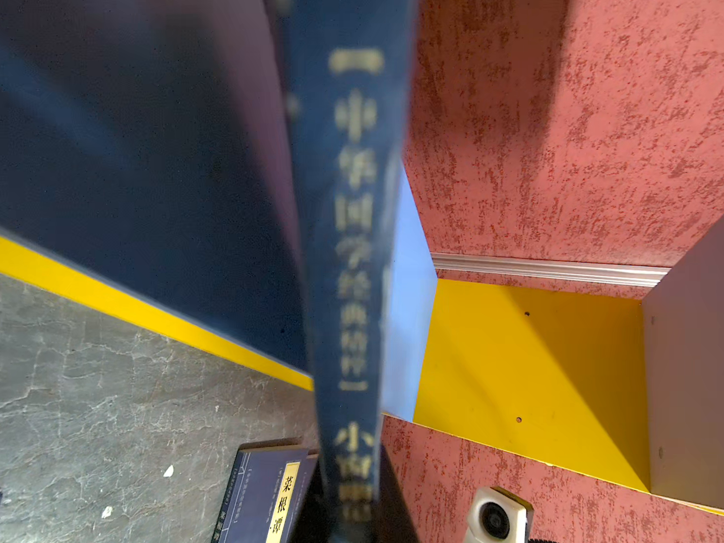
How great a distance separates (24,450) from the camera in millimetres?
186

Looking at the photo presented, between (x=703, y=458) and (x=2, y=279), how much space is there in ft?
1.614

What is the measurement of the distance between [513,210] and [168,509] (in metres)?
0.710

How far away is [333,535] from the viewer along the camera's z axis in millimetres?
69

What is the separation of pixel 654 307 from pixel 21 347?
557 mm

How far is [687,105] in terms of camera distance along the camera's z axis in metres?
0.424

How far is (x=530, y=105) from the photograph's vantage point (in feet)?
1.556

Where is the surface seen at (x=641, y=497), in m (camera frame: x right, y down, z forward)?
(0.548, 0.416, 0.669)

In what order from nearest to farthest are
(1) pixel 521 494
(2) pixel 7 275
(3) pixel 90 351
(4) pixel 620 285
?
(2) pixel 7 275
(3) pixel 90 351
(1) pixel 521 494
(4) pixel 620 285

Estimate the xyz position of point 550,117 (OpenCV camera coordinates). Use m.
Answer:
(0.266, -0.203, 0.482)

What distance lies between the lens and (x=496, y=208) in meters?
0.706

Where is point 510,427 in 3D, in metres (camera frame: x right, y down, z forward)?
(0.179, 0.177, 0.407)

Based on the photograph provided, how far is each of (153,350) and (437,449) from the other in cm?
74.3

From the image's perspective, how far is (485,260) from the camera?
931 mm

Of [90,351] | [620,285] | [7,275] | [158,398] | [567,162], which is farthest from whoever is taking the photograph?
[620,285]

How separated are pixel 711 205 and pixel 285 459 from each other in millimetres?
755

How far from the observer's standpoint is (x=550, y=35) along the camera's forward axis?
38.8cm

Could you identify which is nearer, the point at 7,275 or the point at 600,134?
the point at 7,275

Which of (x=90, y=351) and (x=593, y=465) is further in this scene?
(x=593, y=465)

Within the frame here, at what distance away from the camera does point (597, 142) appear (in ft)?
1.648

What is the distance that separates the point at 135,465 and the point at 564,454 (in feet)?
1.400

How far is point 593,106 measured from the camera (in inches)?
17.83

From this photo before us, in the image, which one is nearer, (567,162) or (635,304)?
(635,304)
